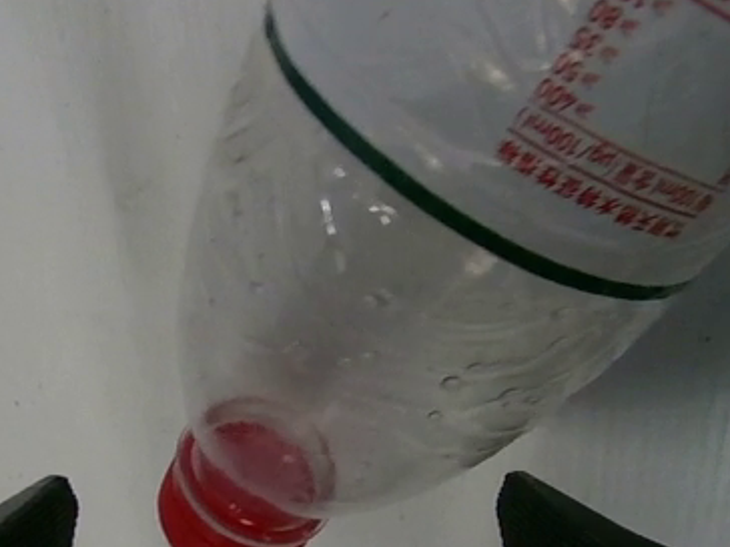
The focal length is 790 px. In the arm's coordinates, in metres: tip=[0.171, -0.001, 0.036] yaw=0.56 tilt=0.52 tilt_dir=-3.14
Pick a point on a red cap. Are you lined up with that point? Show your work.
Red cap: at (229, 533)
Going straight down, the gripper lands at: (289, 482)
Gap right in the image ≈ -0.007 m
Gap up in the image ≈ -0.007 m
Image right, in the arm's axes = (cos(yaw), sin(yaw)) = (cos(0.56), sin(0.56)) = (0.847, 0.531)
Image up, in the arm's axes = (-sin(yaw), cos(yaw)) = (-0.531, 0.847)
Move = gap right · image right + gap up · image up = -0.007 · (0.847, 0.531) + (-0.007) · (-0.531, 0.847) = (-0.002, -0.010) m
Goal = tip + move = (0.171, -0.001) + (-0.002, -0.010) = (0.169, -0.011) m
Distance to move = √((-0.002)² + (-0.010)²) = 0.010 m
Lined up (within 0.02 m)? 0.010 < 0.02, so yes
